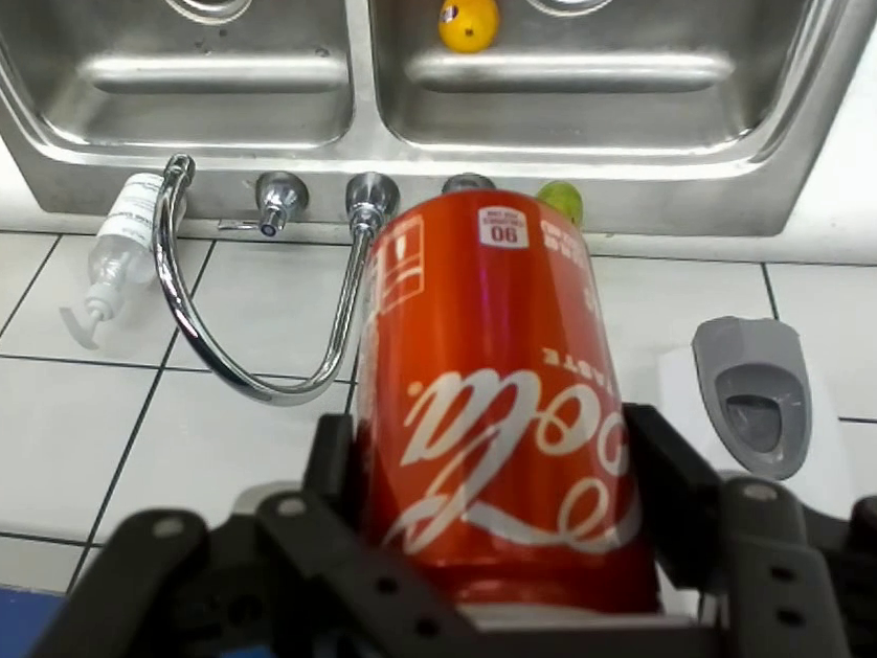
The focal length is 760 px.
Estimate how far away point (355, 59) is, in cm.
71.1
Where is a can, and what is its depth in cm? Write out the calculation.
Location: (495, 315)
Edges: (362, 437), (616, 387)
Apparent span = sqrt((616 - 362)**2 + (437 - 387)**2) = 259 px
Real span ~ 5.1 cm
Depth = focal length * real span / apparent span = 760 * 5.1 / 259 = 15.0 cm
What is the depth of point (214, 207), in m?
0.875
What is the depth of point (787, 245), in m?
0.788
